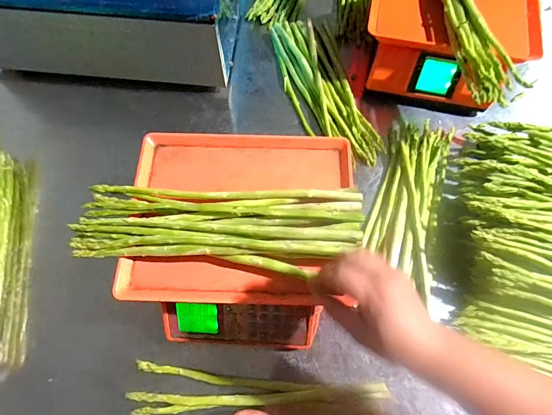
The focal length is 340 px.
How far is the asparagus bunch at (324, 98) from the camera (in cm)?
65.8
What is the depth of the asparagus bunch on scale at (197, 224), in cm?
42.2
